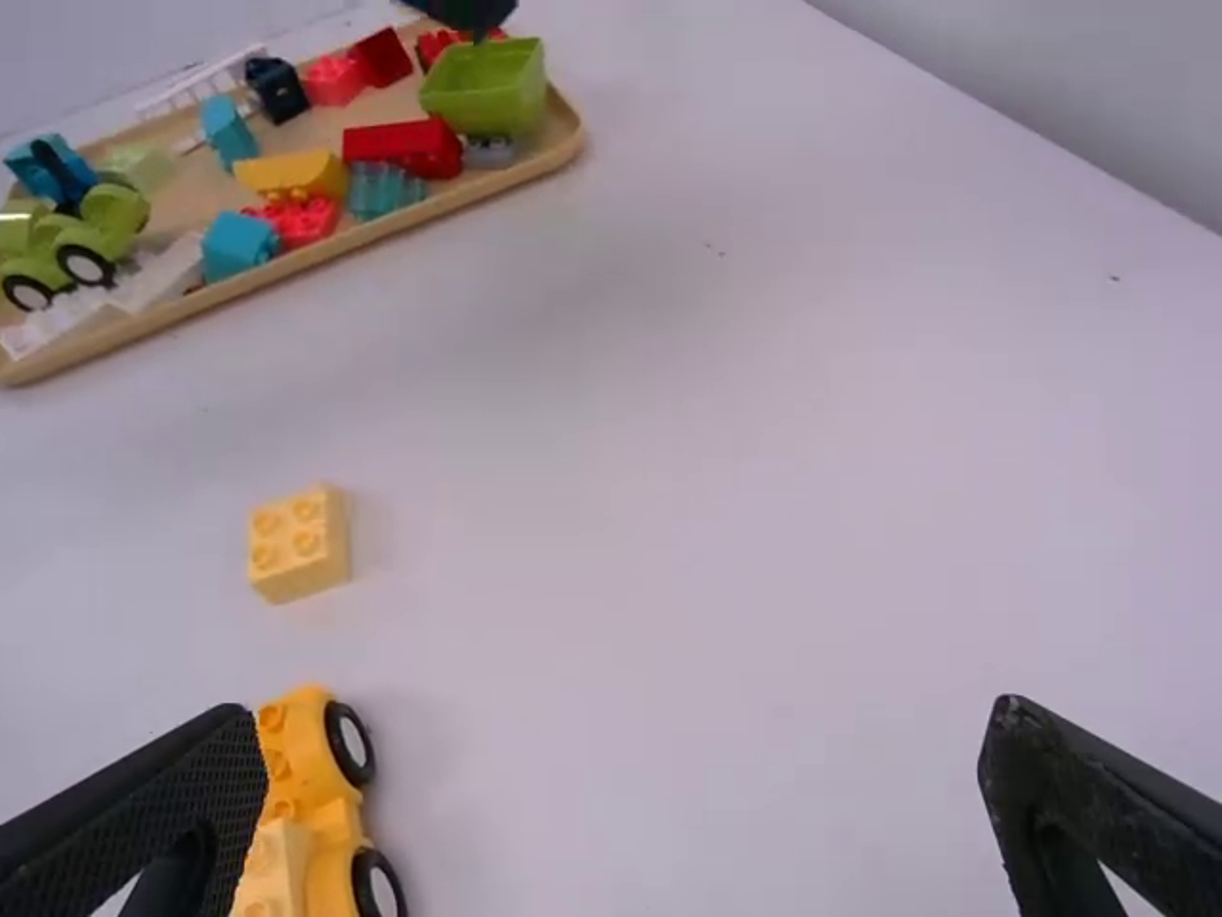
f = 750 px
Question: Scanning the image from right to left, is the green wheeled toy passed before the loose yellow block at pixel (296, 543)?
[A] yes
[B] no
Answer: B

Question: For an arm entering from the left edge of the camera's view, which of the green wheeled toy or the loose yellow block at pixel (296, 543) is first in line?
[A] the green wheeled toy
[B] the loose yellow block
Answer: A

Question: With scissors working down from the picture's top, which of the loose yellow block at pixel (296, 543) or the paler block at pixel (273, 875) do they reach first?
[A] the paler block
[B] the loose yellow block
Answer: B

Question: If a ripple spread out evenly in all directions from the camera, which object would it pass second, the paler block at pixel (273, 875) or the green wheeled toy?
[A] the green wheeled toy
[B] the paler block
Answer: A

